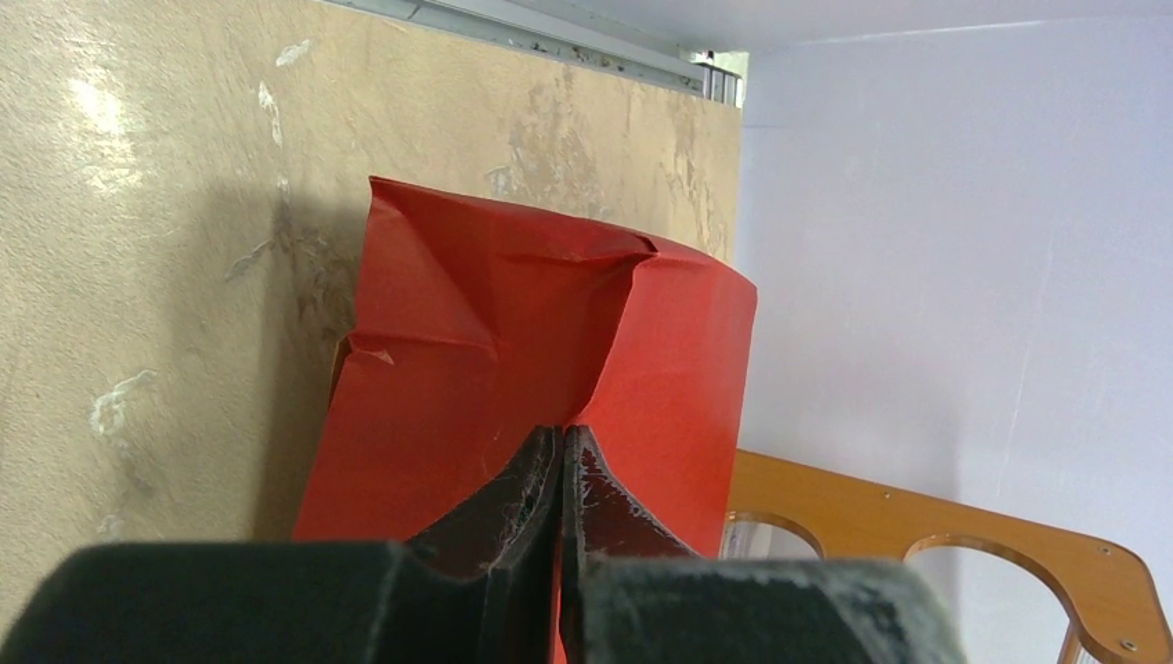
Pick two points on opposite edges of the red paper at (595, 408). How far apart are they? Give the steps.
True size ≈ 13.6 cm
Opposite edges: (346, 360), (736, 436)
Apparent size = √((736 - 346)² + (436 - 360)²) = 397 px
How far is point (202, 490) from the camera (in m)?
0.172
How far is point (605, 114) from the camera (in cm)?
32.7
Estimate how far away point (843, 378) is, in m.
0.538
